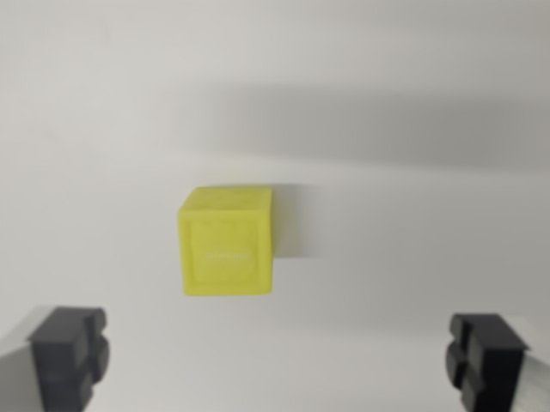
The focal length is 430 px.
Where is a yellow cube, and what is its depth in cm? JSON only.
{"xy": [227, 242], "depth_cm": 25.2}
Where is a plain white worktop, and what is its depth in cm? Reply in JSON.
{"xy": [412, 215], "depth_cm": 30.2}
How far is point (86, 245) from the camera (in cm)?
31.2
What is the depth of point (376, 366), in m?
0.333
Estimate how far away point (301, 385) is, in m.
0.338
